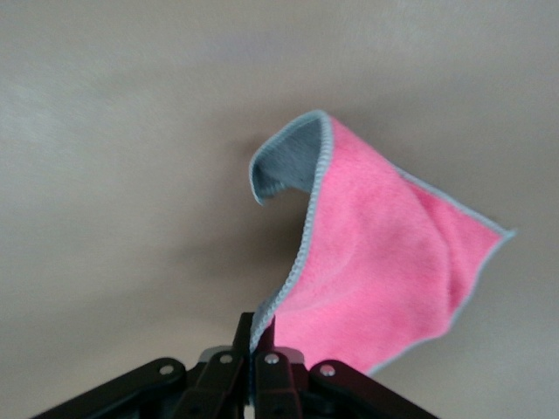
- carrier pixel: No carrier visible
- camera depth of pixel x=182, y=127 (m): 0.221
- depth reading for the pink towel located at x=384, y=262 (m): 0.237
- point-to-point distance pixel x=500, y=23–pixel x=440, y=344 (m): 0.266
